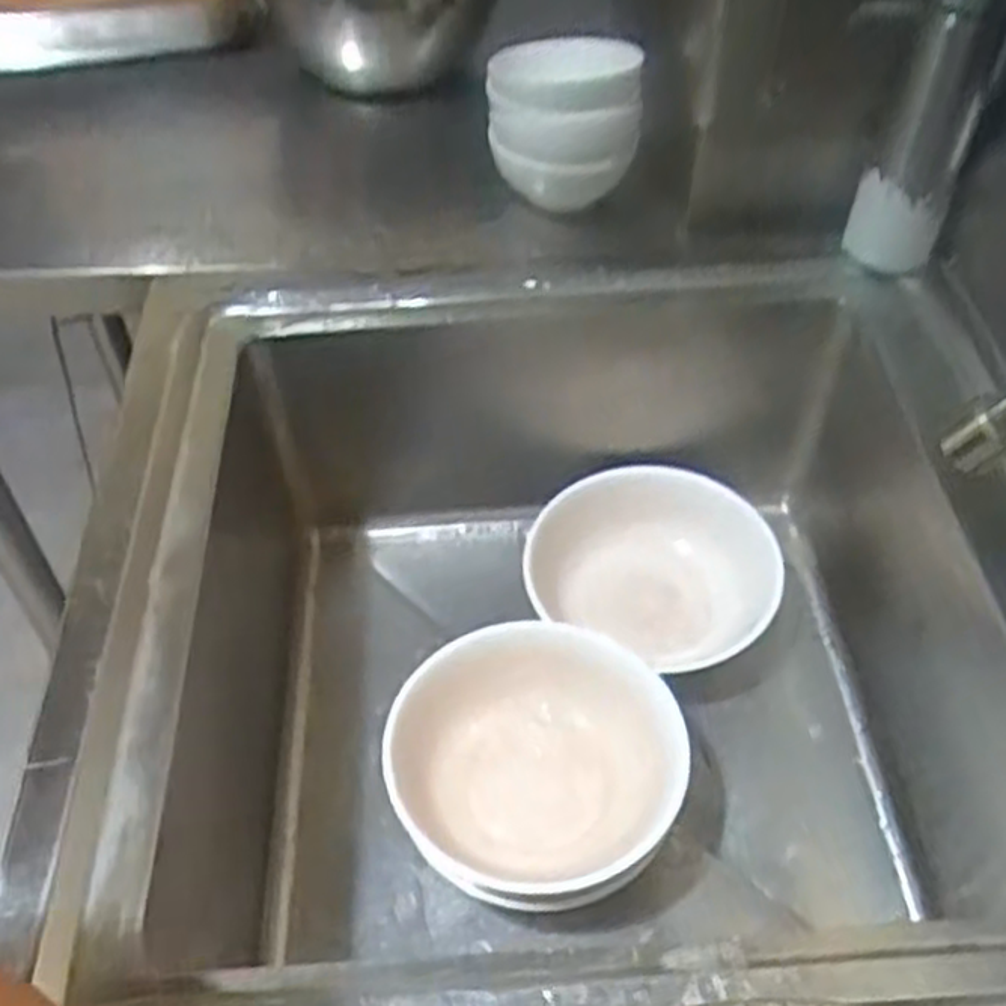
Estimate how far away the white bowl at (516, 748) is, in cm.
71.8
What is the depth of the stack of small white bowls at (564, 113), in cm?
84.6
